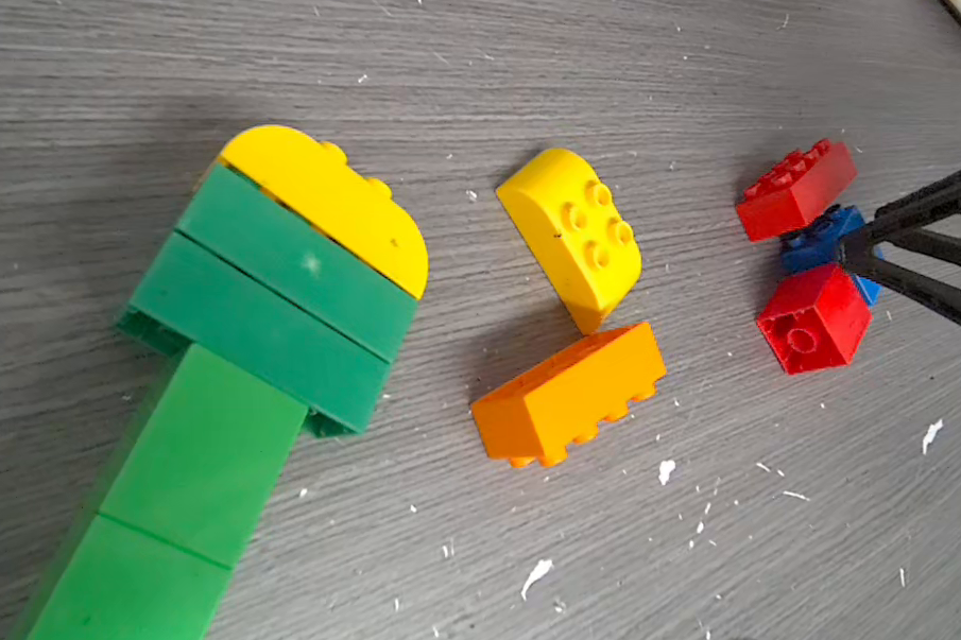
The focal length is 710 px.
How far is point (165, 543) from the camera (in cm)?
15.0
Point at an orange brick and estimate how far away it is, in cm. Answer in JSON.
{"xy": [542, 414], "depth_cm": 21.8}
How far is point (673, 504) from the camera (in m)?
0.287
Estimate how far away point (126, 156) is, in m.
0.193
